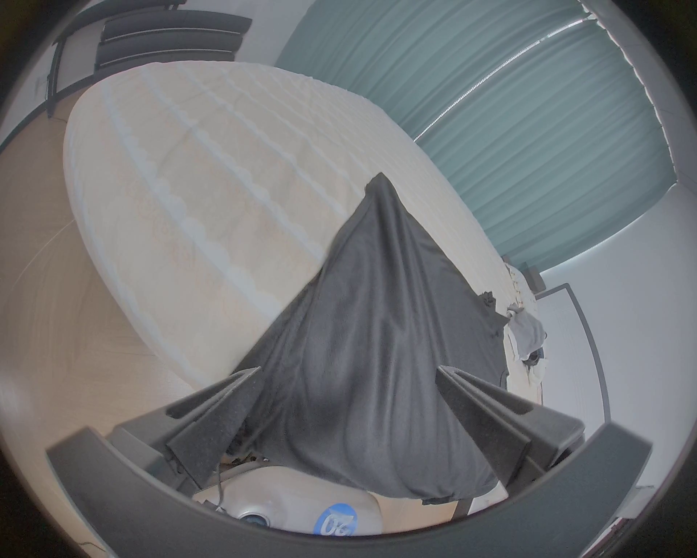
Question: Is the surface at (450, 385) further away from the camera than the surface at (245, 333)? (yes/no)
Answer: no

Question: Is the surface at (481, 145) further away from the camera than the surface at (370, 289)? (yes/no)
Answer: yes

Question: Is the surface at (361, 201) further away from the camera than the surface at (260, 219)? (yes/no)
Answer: yes

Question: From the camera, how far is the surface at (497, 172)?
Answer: 1.106m

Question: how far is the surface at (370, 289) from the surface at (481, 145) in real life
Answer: 1.641m

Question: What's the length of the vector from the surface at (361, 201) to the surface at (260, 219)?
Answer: 0.163m

